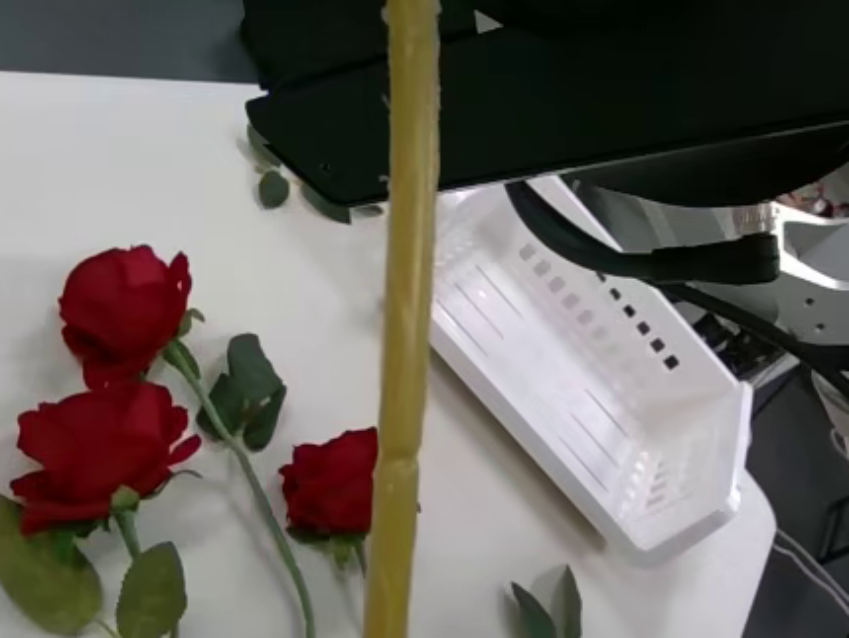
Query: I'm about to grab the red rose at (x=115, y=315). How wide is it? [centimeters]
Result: Roughly 7 centimeters.
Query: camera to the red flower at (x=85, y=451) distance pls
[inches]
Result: Roughly 14 inches.
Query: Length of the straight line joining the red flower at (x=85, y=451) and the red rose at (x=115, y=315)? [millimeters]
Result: Roughly 95 millimeters.
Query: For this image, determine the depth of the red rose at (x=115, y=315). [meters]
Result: Roughly 0.44 meters.
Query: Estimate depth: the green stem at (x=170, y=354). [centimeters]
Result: Roughly 47 centimeters.
